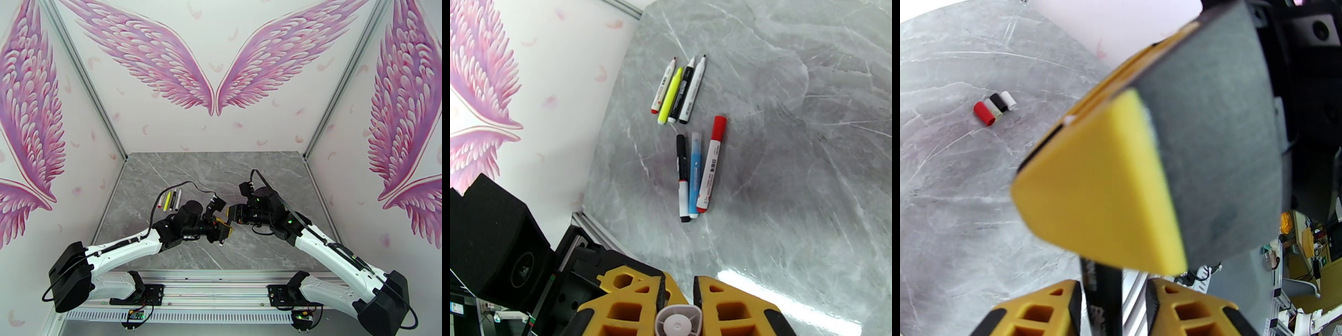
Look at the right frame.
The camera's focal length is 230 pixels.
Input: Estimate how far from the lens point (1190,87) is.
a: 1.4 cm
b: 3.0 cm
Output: b: 3.0 cm
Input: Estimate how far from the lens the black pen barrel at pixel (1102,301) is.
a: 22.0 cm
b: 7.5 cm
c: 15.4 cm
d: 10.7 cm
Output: b: 7.5 cm
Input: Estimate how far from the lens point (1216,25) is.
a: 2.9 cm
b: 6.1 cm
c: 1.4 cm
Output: a: 2.9 cm
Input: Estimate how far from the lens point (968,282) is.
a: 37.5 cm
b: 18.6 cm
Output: b: 18.6 cm
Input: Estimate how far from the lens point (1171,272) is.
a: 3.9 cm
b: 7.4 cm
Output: a: 3.9 cm
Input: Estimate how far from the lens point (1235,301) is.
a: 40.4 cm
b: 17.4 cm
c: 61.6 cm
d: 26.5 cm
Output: a: 40.4 cm
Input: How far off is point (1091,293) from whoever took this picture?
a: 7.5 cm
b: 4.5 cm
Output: a: 7.5 cm
